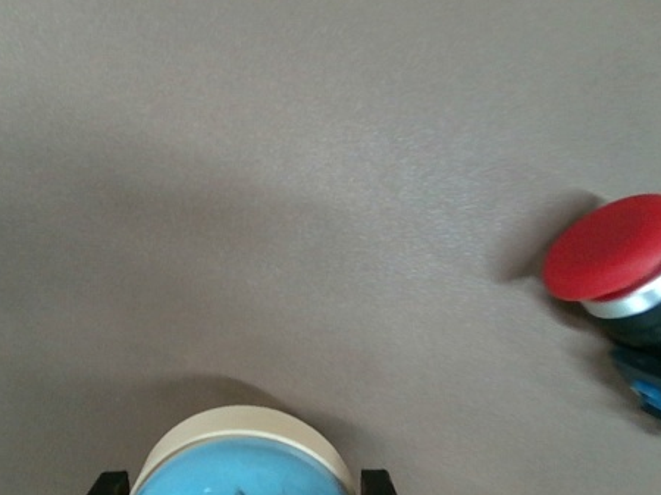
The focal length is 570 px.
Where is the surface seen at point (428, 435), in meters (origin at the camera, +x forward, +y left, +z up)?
(0.179, -0.031, -0.059)

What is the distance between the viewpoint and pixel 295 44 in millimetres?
165

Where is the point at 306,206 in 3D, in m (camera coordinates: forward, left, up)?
(0.168, 0.007, 0.012)

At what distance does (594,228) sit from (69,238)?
0.150 m

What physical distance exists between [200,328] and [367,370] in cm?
5.3

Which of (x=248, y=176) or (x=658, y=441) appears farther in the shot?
(x=658, y=441)

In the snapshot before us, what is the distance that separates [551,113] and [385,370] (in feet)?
0.298

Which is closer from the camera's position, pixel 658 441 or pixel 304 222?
pixel 304 222

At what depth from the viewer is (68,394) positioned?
16.3 centimetres

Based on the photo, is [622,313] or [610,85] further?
[610,85]

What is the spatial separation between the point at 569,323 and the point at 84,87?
0.161 m

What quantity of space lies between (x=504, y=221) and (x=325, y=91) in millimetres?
66

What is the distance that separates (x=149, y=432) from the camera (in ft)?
0.547

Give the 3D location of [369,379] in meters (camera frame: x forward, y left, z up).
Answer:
(0.175, -0.012, -0.041)

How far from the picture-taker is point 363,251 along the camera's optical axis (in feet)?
0.563

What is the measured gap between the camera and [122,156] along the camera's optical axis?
6.32 inches

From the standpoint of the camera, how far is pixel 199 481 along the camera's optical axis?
12.0cm

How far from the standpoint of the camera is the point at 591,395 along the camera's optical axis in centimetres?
18.5

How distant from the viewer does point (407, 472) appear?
0.179 m

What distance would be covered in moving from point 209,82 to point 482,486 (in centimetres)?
15.1

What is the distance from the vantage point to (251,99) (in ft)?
0.539
